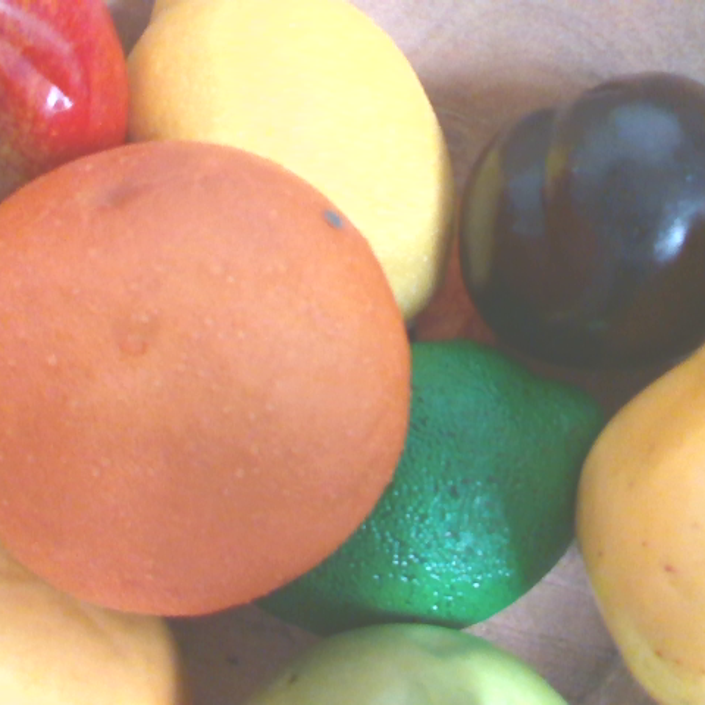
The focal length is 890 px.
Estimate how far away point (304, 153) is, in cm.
16.9
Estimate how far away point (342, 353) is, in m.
0.124
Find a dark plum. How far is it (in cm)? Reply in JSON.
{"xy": [622, 221], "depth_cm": 15.8}
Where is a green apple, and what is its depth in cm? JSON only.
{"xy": [409, 677], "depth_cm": 15.1}
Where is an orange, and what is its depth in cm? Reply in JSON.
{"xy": [166, 375], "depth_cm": 11.5}
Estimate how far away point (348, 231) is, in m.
0.134
